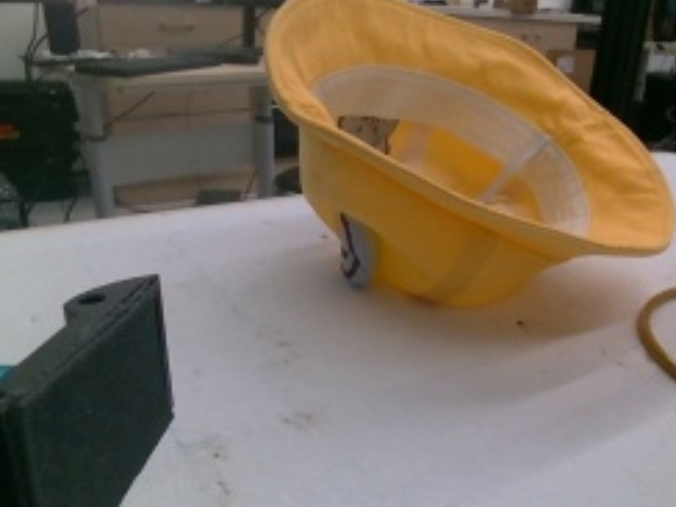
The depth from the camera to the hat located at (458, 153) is 15.3 inches.
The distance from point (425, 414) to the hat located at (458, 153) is 8.4 inches.
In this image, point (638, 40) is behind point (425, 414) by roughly 47.7 inches.
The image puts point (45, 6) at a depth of 60.5 inches.
